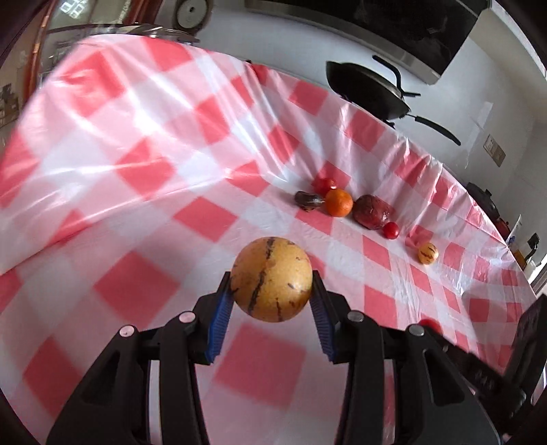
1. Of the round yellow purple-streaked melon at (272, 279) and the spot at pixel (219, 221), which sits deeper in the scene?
spot at pixel (219, 221)
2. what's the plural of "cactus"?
cacti or cactuses
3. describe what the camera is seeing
Black gripper fingers are around a streaked yellow fruit above a checked tablecloth, with several small round fruits further back and a dark pan behind them.
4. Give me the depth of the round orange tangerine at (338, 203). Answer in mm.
307
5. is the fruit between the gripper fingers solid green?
No, it's yellow-orange with dark streaks.
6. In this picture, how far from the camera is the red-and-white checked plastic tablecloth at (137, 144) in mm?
169
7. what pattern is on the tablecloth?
It has a red-and-white checked pattern.
